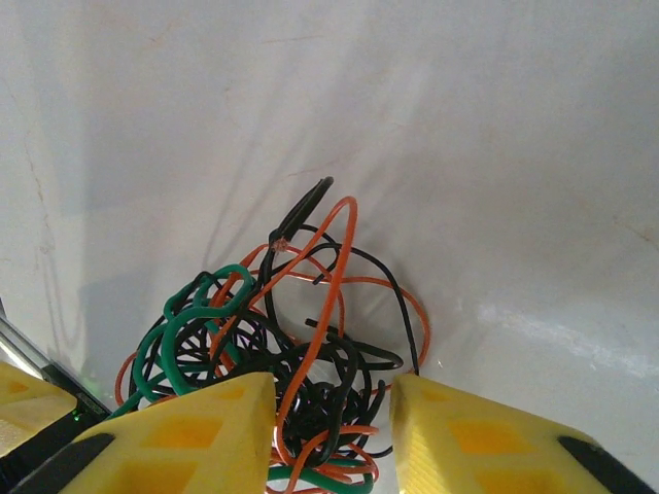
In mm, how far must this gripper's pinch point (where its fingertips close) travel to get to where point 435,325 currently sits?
56

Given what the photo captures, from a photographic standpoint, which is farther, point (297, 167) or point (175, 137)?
point (175, 137)

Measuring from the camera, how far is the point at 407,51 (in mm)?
116

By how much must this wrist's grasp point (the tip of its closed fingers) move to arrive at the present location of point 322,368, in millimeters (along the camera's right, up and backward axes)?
(-3, -19, -80)

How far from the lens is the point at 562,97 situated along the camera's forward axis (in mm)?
97

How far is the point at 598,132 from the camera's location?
0.312 ft

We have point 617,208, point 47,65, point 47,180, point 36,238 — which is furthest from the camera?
point 36,238

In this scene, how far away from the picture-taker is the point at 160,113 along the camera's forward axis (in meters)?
0.193

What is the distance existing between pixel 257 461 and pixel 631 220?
100 mm

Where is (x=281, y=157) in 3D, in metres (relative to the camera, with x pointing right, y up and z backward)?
(-0.018, 0.034, -0.156)

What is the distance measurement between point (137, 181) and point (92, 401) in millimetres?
279

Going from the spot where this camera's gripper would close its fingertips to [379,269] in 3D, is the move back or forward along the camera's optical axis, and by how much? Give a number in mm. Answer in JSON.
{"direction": "forward", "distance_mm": 50}

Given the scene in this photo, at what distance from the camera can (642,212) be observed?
95 mm

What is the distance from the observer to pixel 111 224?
25.6 centimetres

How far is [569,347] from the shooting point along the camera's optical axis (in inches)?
4.47

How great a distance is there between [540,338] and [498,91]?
0.071m

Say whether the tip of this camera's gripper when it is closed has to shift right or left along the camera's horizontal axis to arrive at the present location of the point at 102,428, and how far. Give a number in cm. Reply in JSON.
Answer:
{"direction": "left", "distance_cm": 3.9}

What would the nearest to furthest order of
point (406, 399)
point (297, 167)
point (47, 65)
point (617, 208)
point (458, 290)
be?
point (406, 399), point (617, 208), point (458, 290), point (297, 167), point (47, 65)

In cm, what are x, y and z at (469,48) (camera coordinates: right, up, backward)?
(3.7, 5.3, -10.6)

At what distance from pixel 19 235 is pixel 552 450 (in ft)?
1.479

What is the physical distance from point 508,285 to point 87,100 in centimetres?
24.1

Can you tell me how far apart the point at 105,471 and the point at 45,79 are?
0.925ft

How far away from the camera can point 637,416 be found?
10.8 centimetres

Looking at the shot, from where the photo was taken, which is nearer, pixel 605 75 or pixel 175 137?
pixel 605 75

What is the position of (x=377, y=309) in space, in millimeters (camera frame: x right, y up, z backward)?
(18, -23, -150)

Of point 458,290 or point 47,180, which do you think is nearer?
point 458,290

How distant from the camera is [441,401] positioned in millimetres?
76
